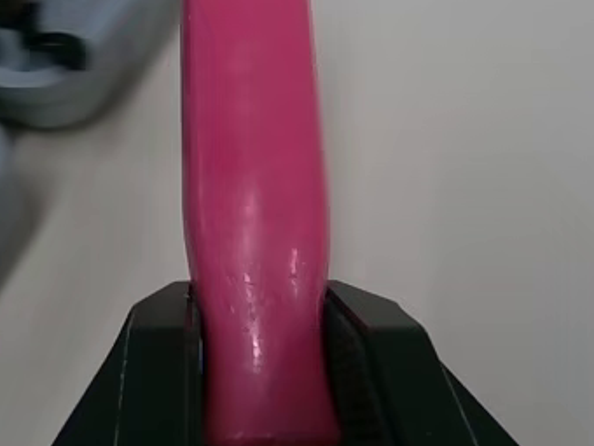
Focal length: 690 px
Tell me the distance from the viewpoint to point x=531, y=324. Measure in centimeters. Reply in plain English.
The camera sees point x=531, y=324 at a depth of 13.4 cm.
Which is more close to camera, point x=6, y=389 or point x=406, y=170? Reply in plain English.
Depth-wise, of point x=6, y=389 and point x=406, y=170, the nearer is point x=6, y=389.
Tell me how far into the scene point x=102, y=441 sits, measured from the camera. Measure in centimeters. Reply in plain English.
Point x=102, y=441 lies at roughly 6.3 cm from the camera.
